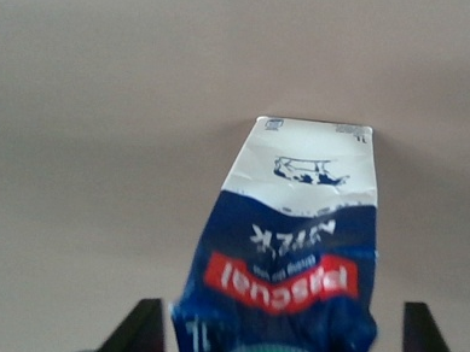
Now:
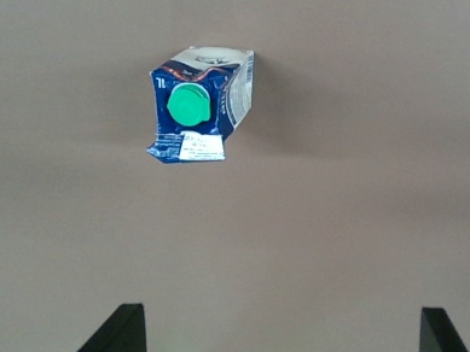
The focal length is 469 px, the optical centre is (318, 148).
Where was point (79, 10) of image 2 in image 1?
[64, 44]
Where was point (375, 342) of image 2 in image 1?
out of view
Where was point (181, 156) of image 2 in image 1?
out of view
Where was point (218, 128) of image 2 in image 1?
out of view
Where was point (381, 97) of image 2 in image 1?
out of view
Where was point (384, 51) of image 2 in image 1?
out of view
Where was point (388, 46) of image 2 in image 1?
out of view
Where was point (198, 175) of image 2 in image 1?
hidden
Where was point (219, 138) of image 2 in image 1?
out of view
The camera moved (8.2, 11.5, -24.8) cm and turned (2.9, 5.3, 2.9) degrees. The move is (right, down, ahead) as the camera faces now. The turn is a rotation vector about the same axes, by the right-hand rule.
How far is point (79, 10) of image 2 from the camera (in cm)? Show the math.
Same point in image 1: (64, 44)
Lens distortion: small
Without the rotation = (64, 44) rotated by (-2.9, -5.3, -2.9) degrees = (3, 78)
Disparity in x = 3 - 79 = -76 px
Pixels from centre = 3 - 318 = -315 px
Depth = (focal length * move right - pixels from centre * move ahead) / disparity = (469 * 8.2 - (-315) * (-24.8)) / (-76) = (3845.8 - 7812) / (-76) = -3966.2 / (-76) = 52.2 cm
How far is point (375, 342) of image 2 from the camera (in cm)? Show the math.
Same point in image 1: out of view, so can't triangulate
Depth by eye ~ 68.7 cm
